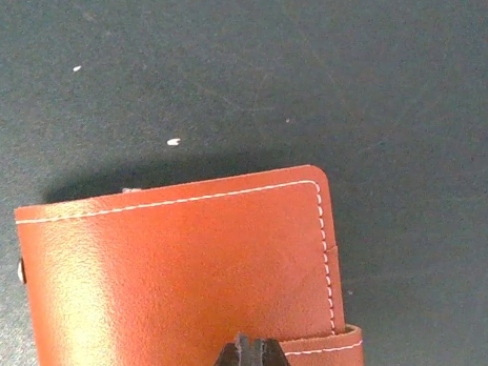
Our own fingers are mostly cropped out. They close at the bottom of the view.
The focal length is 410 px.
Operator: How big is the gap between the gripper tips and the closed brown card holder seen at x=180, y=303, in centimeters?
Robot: 2.1 cm
